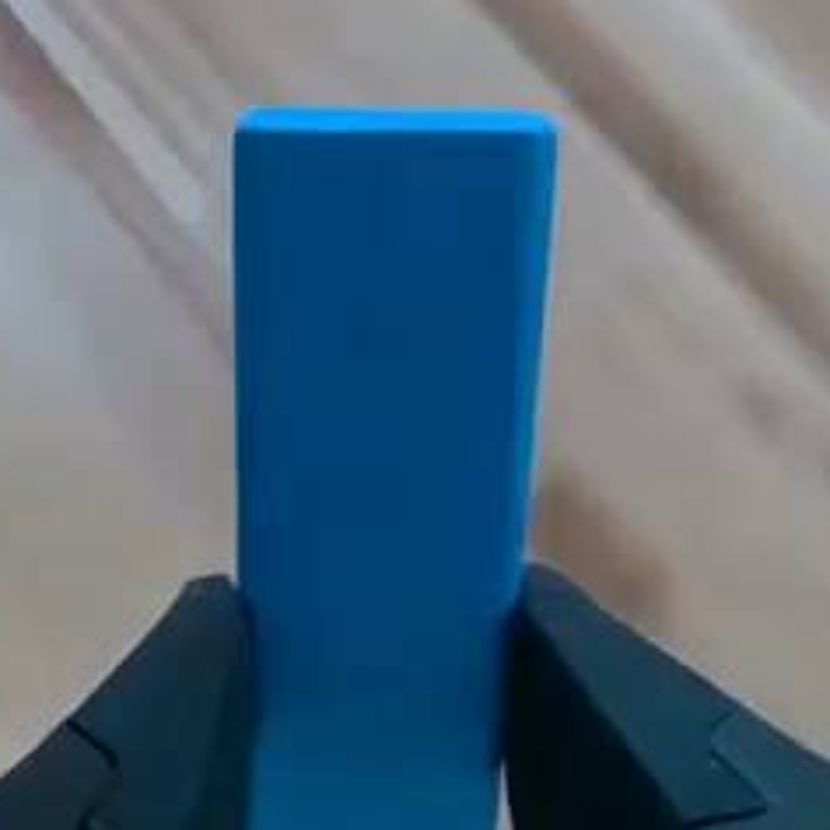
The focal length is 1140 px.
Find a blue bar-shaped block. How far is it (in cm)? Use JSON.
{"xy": [393, 201], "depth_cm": 8.7}
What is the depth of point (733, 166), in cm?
24.5
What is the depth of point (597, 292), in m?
0.239
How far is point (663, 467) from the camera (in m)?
0.228
